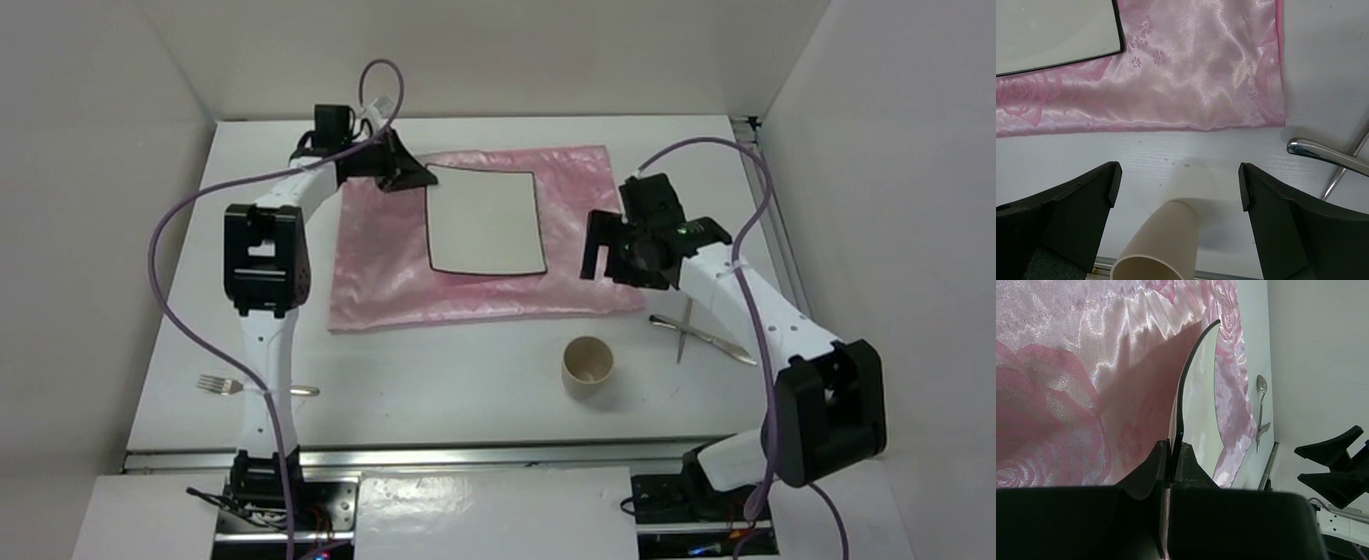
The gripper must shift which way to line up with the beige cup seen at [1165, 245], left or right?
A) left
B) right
A)
